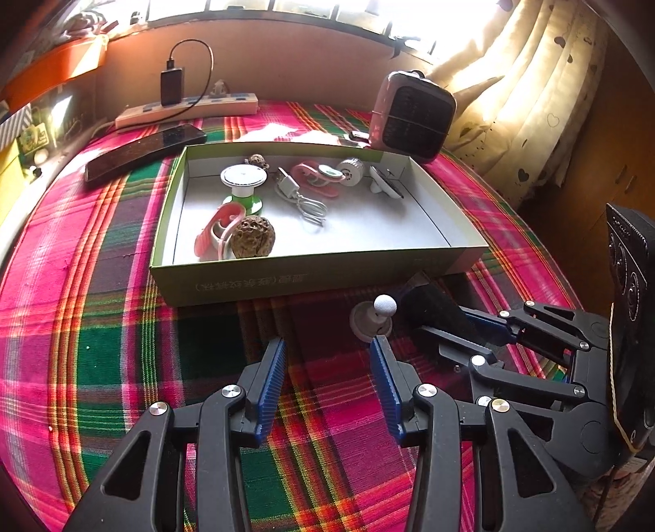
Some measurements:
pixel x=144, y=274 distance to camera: 13.5 cm
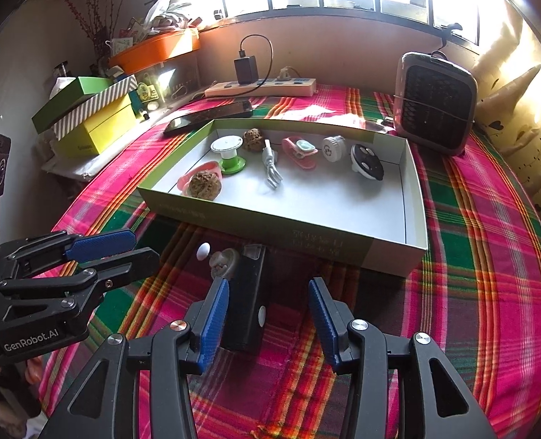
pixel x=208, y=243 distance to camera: 17.6 cm
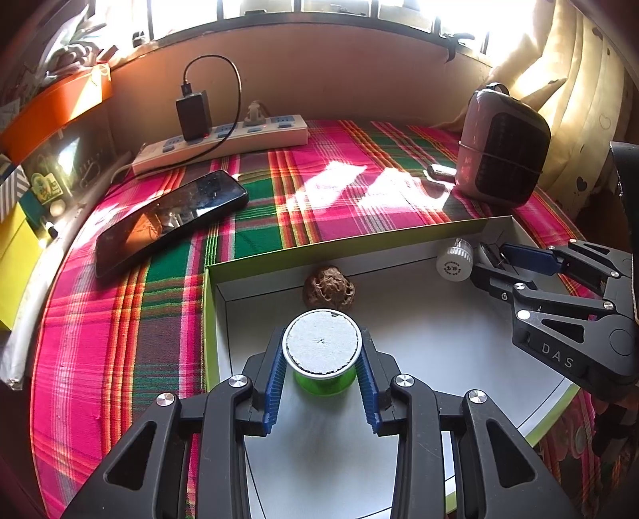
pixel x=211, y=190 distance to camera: 20.9 cm
